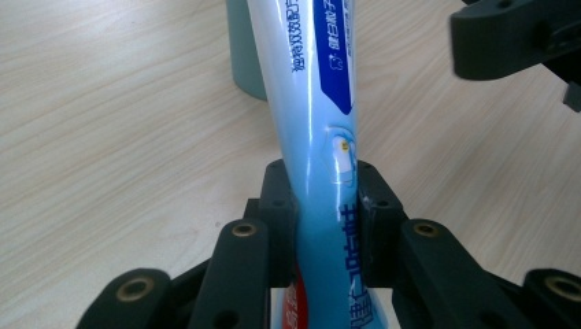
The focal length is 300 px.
Pixel (x=461, y=167) appears at a camera distance of 10.7 in.
From where the picture was taken, pixel (x=245, y=92) is about 9.8 in away.
Pixel (x=36, y=152) has a depth from the camera of 7.6 in.
The depth of pixel (x=77, y=118) is 8.2 in.
The distance separating pixel (x=409, y=239) and pixel (x=461, y=167) is roughly 9.5 in.
